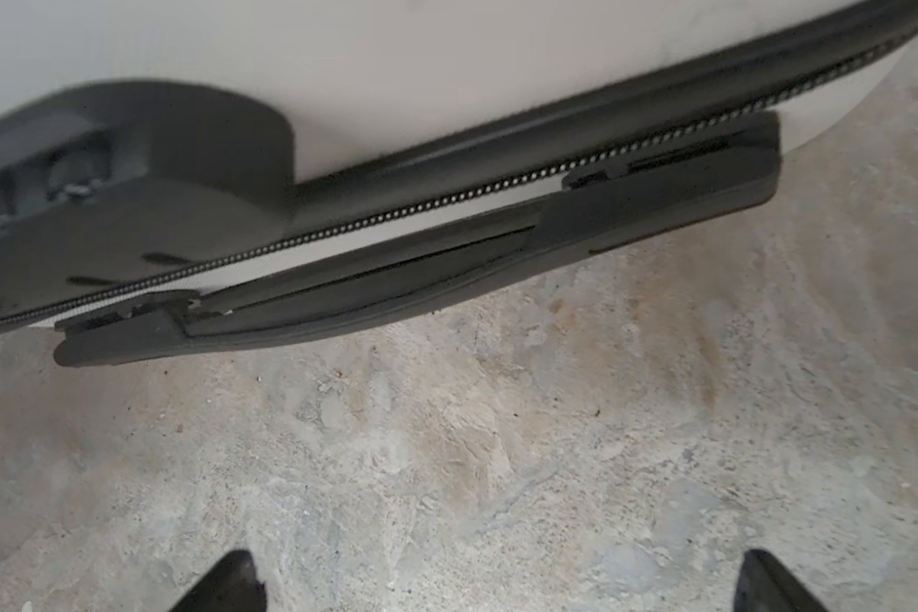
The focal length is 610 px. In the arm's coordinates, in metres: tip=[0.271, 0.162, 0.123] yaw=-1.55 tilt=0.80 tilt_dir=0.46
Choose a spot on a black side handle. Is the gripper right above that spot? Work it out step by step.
Black side handle: at (537, 238)
Spot straight below the gripper: (621, 488)
Offset right in the image ≈ -0.004 m
Offset up in the image ≈ 0.062 m
Image right, in the arm's axes = (cos(yaw), sin(yaw)) = (cos(-1.55), sin(-1.55)) = (0.021, -1.000)
Image up, in the arm's axes = (-sin(yaw), cos(yaw)) = (1.000, 0.021)
Move = offset right * image right + offset up * image up = -0.004 * (0.021, -1.000) + 0.062 * (1.000, 0.021) = (0.062, 0.005) m
New position = tip + move = (0.271, 0.162) + (0.062, 0.005) = (0.333, 0.167) m
Length of the move = sqrt(0.062^2 + 0.005^2) = 0.062 m
Lined up (within 0.02 m)? 0.062 >= 0.02, so no
